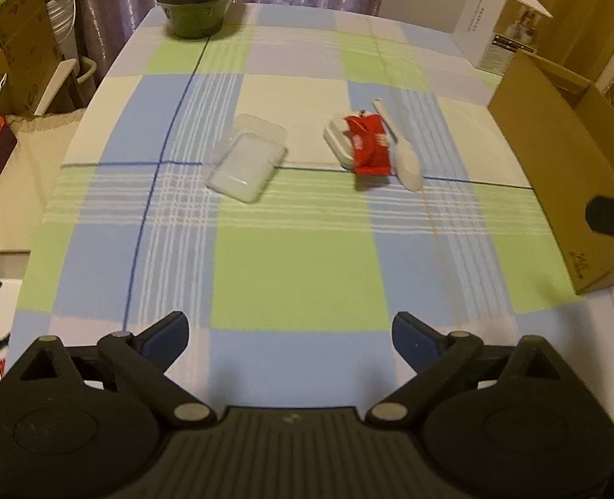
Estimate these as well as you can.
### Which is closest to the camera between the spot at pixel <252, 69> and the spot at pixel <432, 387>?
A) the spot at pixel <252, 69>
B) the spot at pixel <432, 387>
B)

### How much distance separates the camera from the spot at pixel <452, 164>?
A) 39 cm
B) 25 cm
A)

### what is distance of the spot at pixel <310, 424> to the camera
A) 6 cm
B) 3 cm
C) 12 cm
A)

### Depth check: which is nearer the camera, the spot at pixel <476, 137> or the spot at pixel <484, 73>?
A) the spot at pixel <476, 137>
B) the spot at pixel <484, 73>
A)

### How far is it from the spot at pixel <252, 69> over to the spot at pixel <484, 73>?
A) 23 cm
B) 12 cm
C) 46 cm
C)

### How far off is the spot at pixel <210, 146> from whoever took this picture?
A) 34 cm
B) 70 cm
A)

